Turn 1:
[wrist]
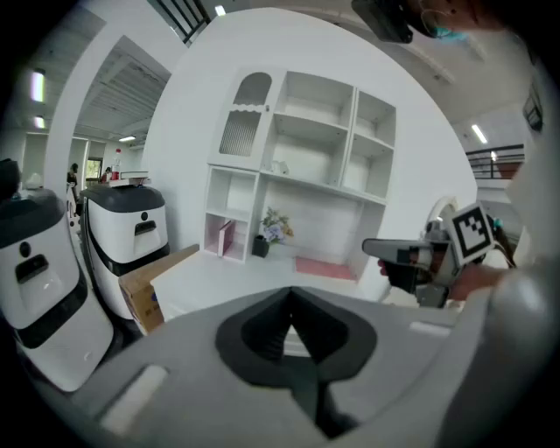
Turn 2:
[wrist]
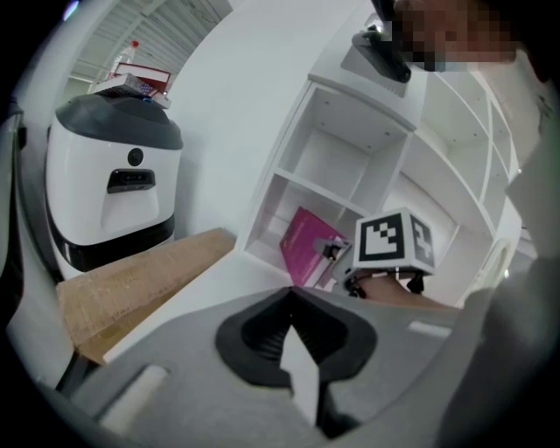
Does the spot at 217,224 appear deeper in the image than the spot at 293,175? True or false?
True.
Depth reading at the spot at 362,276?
15.3cm.
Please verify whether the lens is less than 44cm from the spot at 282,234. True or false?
False.
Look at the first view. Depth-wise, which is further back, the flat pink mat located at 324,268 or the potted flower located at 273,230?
The flat pink mat.
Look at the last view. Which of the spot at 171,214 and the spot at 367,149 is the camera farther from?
The spot at 171,214.
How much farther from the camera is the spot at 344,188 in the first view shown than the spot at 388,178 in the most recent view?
35.6cm.
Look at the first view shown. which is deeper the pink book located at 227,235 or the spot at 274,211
The spot at 274,211.
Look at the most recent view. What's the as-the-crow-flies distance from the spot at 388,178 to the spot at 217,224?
72.2cm.
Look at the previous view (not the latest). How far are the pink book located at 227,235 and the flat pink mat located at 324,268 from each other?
66.0cm.
